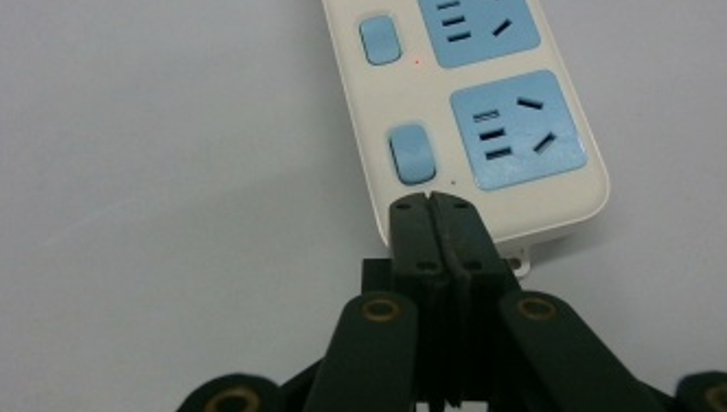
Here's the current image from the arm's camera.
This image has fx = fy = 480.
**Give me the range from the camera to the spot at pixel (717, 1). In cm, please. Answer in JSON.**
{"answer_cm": 18.1}

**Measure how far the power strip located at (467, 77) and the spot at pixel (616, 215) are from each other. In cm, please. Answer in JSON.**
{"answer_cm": 7.2}

